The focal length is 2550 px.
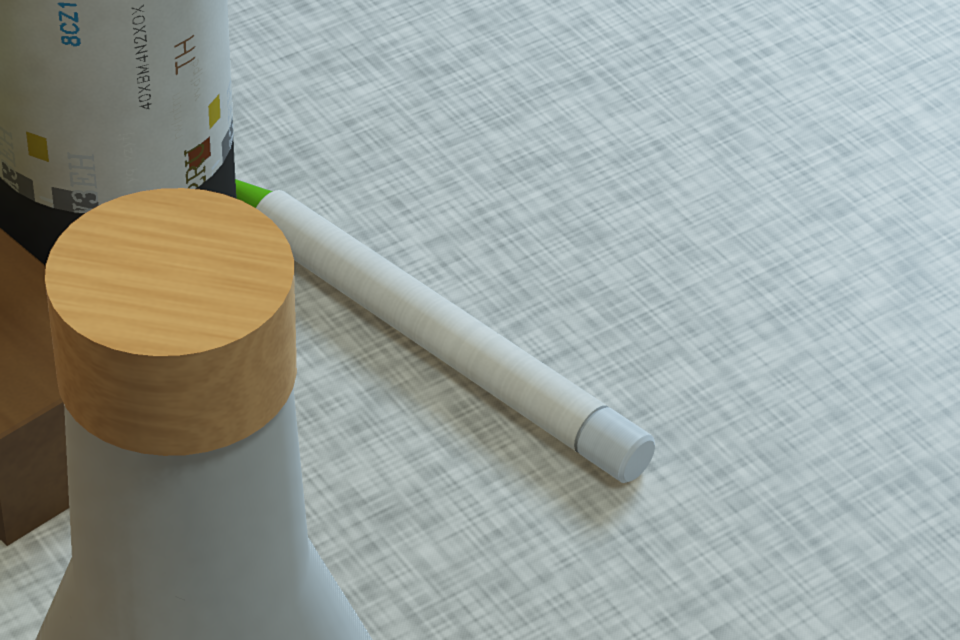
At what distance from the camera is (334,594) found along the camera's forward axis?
0.355m

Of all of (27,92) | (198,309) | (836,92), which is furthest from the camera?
(836,92)

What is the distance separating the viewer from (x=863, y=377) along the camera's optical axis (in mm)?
627

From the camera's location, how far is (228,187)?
2.056 ft

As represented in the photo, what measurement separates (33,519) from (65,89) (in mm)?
98

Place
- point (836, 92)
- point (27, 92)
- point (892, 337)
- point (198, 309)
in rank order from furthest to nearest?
1. point (836, 92)
2. point (892, 337)
3. point (27, 92)
4. point (198, 309)

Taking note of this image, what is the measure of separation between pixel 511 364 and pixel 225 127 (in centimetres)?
8.9

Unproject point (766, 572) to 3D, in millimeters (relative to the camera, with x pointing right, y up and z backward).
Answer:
(65, -58, -581)

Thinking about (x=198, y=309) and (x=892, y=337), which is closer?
(x=198, y=309)

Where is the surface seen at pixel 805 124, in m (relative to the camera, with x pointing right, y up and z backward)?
(0.089, 0.054, -0.698)

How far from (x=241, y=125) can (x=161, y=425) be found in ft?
1.283

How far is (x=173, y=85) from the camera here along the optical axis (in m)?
0.584

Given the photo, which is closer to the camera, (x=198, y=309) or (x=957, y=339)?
(x=198, y=309)

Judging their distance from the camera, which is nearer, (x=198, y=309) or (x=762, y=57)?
(x=198, y=309)

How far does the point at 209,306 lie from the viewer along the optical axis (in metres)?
0.304

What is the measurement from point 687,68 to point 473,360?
142 millimetres

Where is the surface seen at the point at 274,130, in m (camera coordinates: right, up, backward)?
(-0.056, 0.051, -0.689)

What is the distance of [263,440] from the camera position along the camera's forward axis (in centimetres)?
31.6

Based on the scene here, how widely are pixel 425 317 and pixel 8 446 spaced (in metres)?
0.113

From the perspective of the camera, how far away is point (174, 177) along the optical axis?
0.603 metres

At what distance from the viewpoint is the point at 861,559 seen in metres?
0.584

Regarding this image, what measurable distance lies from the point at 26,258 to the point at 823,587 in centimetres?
20.0

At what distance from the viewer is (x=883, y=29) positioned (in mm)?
730
